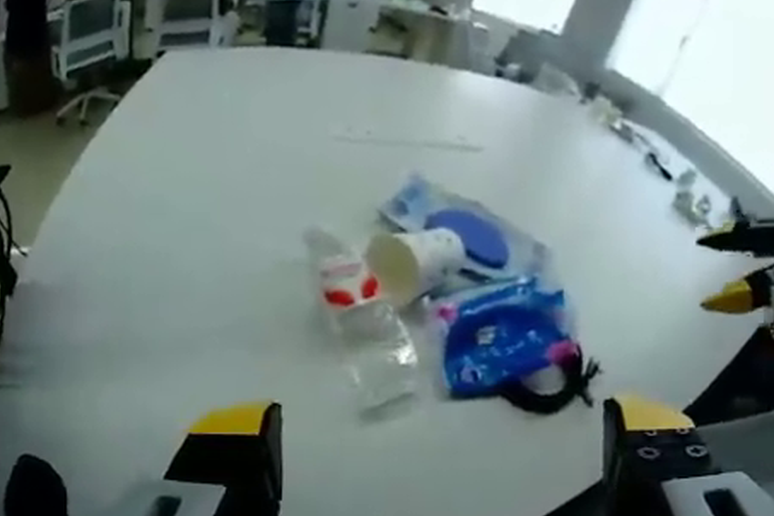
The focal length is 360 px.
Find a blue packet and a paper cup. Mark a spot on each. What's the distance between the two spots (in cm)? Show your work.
Blue packet: at (503, 330), depth ~ 32.7 cm
Paper cup: at (412, 262), depth ~ 30.8 cm
Gap in the image plane ~ 10.4 cm
Depth gap = 32.7 - 30.8 = 1.9 cm
Distance = sqrt(gap in the image plane**2 + depth gap**2) = sqrt(10.4**2 + 1.9**2) = 10.6 cm
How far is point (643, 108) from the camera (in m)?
2.166
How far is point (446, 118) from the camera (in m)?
0.754
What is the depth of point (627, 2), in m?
2.004
